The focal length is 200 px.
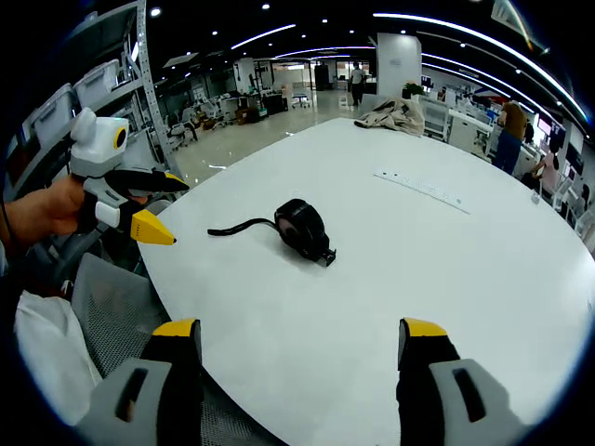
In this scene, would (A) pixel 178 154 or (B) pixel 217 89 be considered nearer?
(A) pixel 178 154

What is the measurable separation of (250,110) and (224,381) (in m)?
4.837

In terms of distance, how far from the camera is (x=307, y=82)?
4.835 m

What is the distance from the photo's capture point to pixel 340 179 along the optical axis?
50.0 centimetres

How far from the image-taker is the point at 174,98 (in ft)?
12.203

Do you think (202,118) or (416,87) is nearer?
(416,87)

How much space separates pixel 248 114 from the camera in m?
3.916

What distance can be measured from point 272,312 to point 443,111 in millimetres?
3163

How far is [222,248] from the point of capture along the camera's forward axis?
0.365 meters

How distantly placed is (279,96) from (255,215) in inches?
200.31

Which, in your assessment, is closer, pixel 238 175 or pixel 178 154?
pixel 238 175

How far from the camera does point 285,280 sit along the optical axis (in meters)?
0.304

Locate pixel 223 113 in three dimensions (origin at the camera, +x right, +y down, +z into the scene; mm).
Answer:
(-1941, -2910, 4068)

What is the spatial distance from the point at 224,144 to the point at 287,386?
3631 mm

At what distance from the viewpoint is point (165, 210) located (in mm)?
498

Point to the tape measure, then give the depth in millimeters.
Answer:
[306, 228], 287 millimeters

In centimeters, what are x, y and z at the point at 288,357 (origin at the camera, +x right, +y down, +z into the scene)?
(-1.6, 16.5, 21.7)

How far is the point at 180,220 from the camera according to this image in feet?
1.475
